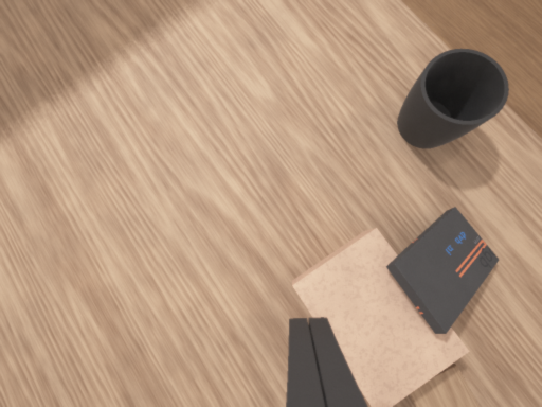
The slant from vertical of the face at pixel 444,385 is 90 deg.
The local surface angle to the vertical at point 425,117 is 1 deg.
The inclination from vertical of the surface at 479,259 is 63 deg.
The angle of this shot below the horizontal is 79 deg.
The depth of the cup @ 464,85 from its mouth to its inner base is 6 cm.
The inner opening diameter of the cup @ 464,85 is 6 cm.
